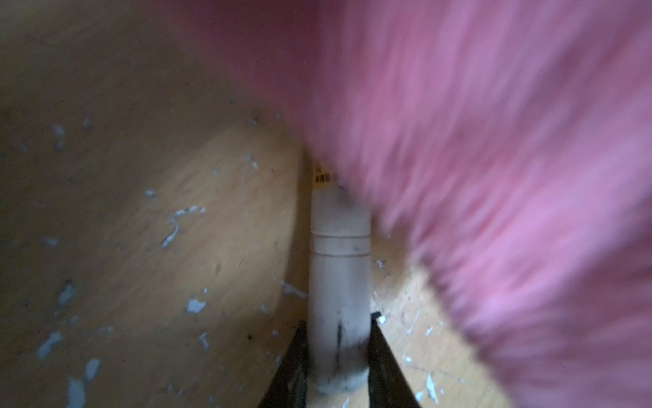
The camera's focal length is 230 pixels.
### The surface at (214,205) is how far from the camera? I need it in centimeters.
9.2 cm

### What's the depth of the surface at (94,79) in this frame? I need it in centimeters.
8.4 cm

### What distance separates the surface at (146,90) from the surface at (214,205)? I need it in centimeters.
4.8 cm

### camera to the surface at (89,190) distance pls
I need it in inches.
3.2 in

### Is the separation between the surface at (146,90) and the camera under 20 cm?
Yes

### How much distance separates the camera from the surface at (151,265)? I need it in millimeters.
86 mm

